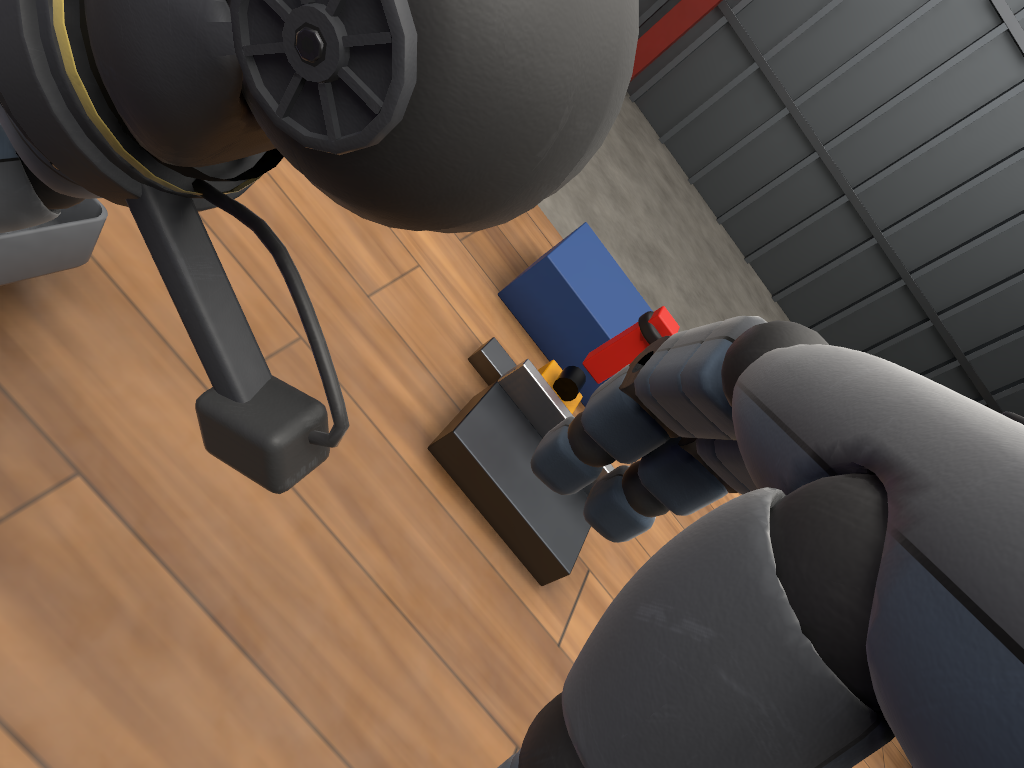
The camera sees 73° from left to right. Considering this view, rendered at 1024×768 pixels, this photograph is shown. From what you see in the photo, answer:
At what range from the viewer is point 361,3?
93mm

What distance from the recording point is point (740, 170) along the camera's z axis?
5.52 meters

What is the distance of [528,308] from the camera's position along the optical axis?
2.595 feet

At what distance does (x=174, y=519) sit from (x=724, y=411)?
14.79 inches

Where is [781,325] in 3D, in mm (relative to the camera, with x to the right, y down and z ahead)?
(44, -9, 113)

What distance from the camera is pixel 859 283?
18.265 ft

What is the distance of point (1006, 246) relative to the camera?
5104mm

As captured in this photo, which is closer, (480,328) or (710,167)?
(480,328)

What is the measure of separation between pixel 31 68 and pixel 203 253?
0.145 feet

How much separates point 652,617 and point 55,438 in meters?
0.40

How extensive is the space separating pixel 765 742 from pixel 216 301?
13.6 centimetres

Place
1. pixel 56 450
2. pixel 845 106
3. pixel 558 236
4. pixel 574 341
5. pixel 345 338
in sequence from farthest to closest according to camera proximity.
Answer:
1. pixel 845 106
2. pixel 558 236
3. pixel 574 341
4. pixel 345 338
5. pixel 56 450

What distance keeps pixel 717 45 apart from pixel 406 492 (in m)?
5.59

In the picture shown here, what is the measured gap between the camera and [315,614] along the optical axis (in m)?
0.44

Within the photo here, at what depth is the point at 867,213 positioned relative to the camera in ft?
17.27

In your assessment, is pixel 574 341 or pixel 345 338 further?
pixel 574 341

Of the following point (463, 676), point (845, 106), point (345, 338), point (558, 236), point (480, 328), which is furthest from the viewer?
point (845, 106)

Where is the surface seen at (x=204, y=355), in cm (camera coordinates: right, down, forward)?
(-6.8, -0.6, 15.3)

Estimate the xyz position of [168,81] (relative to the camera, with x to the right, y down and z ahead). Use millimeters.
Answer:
(-54, -48, 110)

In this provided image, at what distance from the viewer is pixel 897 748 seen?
1009 millimetres

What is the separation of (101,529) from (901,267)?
5.99 metres

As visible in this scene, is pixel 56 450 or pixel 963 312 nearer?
pixel 56 450

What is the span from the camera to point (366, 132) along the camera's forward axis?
0.10 metres
